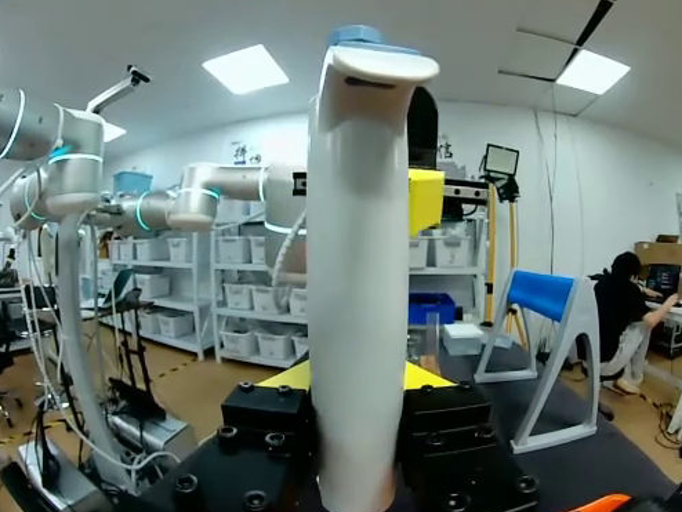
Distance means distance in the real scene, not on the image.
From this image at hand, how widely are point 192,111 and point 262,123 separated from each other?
0.87 m

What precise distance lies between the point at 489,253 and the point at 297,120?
2345mm

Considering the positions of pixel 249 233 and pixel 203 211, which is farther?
pixel 249 233

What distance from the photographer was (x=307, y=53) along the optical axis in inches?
75.52

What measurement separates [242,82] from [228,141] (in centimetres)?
102.0

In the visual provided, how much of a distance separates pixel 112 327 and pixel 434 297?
417.6cm

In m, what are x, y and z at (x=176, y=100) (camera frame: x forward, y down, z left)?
(2.408, -1.638, 1.776)

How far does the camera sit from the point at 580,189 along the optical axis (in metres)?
2.23

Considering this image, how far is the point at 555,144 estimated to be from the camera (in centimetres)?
225.1

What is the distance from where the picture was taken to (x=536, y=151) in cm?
233.5

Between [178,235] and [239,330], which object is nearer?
[239,330]

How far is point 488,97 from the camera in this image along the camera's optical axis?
2334mm

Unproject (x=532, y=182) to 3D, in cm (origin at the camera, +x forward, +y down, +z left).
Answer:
(235.5, -72.4, -186.8)

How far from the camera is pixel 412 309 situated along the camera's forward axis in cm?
205.3

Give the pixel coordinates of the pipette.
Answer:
(361,278)

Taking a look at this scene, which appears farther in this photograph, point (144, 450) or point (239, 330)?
point (239, 330)

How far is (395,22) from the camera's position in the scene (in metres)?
1.50

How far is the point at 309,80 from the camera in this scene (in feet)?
7.67
